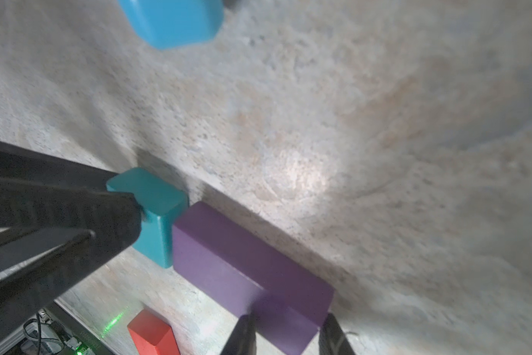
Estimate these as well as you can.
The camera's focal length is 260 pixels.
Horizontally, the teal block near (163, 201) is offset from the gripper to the left.
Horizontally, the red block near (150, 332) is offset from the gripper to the left.
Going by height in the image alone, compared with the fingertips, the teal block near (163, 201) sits higher.
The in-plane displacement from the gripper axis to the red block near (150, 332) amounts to 0.099 m left and 0.088 m down.
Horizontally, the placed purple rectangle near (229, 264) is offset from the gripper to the left.
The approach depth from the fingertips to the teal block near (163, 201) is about 0.024 m.
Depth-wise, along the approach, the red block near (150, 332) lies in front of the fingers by 0.055 m.
